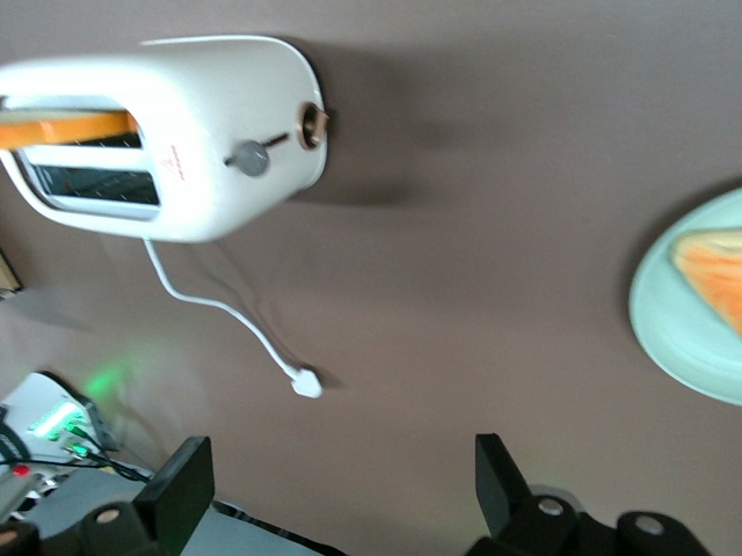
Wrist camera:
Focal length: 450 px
Which sideways direction is toward the plate at column 683, row 331 for the gripper, left or right? Right
Starting at the toaster button in the picture, would you move down or up to reach the plate at column 683, row 331? Down
Hey, can you tell whether the gripper is left or right of the toaster button in this picture? Right
